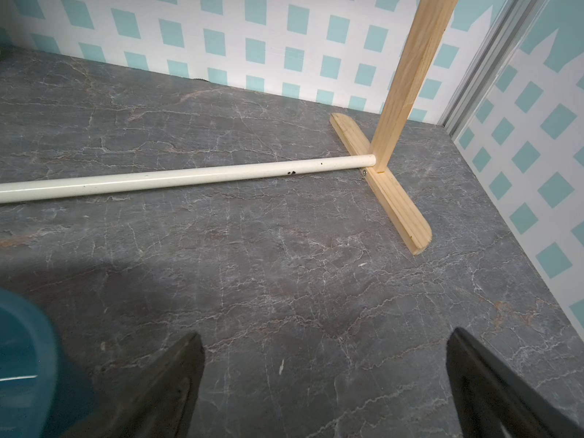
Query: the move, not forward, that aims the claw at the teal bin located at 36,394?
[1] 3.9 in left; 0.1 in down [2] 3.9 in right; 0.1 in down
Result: 1
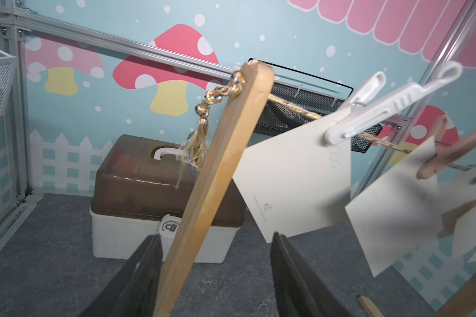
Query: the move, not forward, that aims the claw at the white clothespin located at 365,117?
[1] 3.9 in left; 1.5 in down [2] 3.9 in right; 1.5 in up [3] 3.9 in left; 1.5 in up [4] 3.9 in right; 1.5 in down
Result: 2
